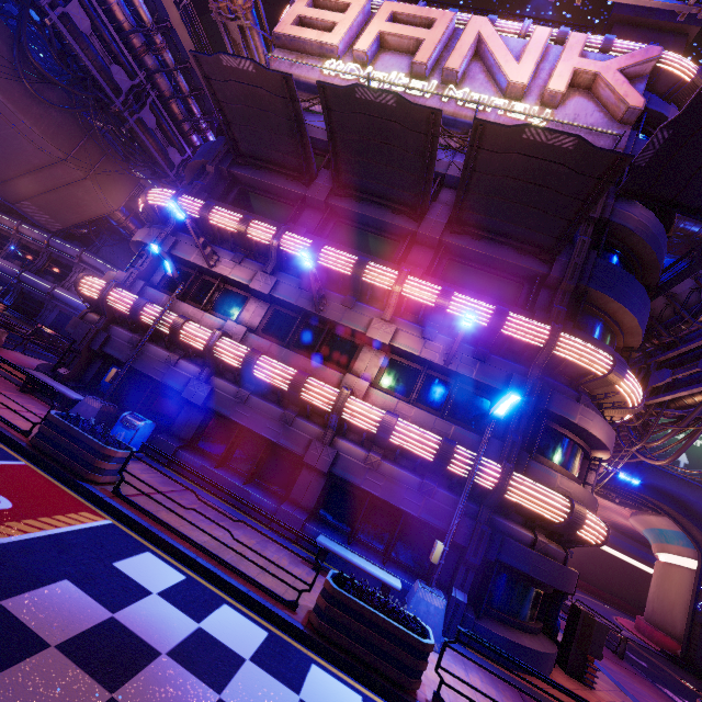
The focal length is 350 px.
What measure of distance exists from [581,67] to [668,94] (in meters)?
4.94

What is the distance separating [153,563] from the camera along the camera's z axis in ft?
21.2

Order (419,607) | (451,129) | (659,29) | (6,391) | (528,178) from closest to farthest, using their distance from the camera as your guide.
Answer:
(419,607) < (528,178) < (6,391) < (451,129) < (659,29)

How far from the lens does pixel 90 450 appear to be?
8000 millimetres

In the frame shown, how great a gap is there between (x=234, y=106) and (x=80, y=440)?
12.8m

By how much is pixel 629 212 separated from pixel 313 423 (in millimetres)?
13988

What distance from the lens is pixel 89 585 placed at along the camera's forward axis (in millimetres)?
5160

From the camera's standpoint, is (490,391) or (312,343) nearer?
(490,391)

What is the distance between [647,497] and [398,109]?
39620mm

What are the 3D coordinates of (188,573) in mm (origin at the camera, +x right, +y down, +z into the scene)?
(-3120, 4254, 6723)

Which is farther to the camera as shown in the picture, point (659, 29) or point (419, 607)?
point (659, 29)

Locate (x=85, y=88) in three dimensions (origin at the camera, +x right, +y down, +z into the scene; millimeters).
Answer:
(-14576, -14396, 19234)

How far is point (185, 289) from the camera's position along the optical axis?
561 inches

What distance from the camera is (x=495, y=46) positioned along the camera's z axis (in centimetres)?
1407

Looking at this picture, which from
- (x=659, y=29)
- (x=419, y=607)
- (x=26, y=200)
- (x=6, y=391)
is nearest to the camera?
(x=419, y=607)

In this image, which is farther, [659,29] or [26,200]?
[26,200]

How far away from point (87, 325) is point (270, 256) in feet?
25.0

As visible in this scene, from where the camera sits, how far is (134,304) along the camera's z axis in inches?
507

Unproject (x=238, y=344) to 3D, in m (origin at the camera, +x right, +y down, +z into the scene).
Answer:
(-3.88, -0.21, 12.10)

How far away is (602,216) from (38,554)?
1778cm

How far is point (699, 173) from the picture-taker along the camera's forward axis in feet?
36.7

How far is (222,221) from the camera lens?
45.6 ft

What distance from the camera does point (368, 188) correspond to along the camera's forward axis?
1398 cm
